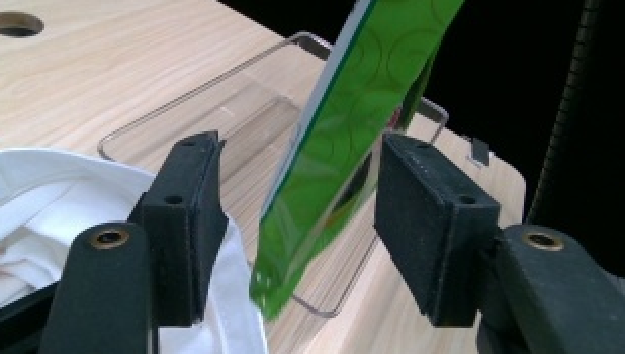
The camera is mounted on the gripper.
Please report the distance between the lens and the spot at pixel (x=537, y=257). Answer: Depth: 7.2 centimeters.
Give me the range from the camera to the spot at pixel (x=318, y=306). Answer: The spot at pixel (x=318, y=306) sits about 30.4 centimeters away.
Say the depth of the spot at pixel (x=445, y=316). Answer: 8.8 centimeters from the camera.
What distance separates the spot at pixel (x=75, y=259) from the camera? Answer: The camera is 6.5 centimeters from the spot at pixel (x=75, y=259).
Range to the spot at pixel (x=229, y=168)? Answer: 36.5 centimeters, roughly.
